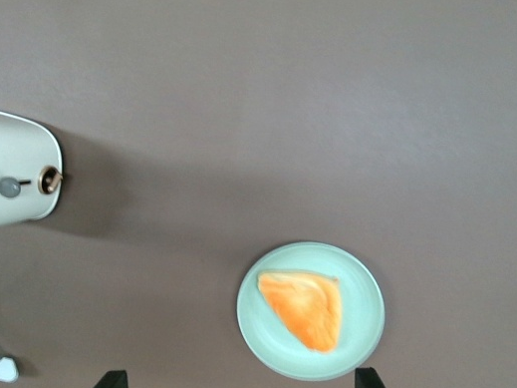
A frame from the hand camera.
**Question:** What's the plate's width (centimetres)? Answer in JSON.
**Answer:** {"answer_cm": 20.3}

